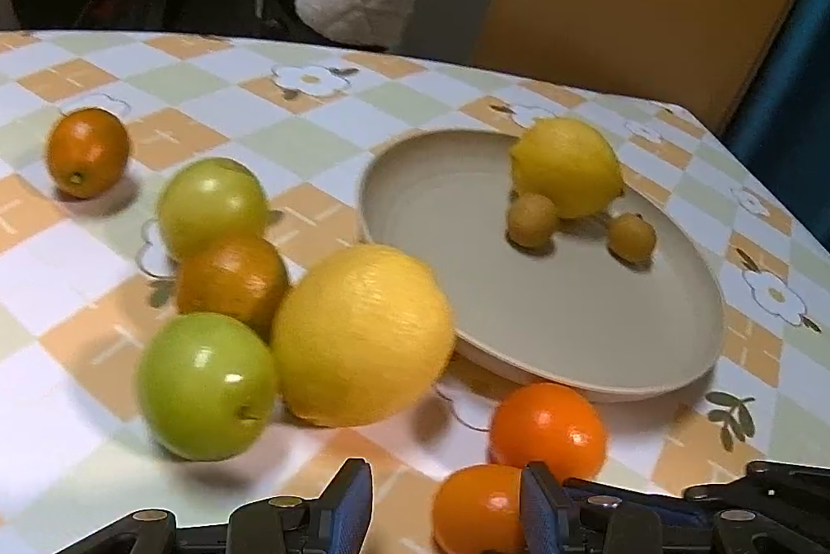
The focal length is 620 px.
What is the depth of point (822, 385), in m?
0.326
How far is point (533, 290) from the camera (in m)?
0.295
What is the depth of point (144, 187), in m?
0.273
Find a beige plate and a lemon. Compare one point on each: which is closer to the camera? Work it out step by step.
Beige plate: pixel (582, 320), depth ≈ 29.1 cm
Lemon: pixel (363, 335), depth ≈ 18.5 cm
Comparison: 18.5 < 29.1
Answer: lemon
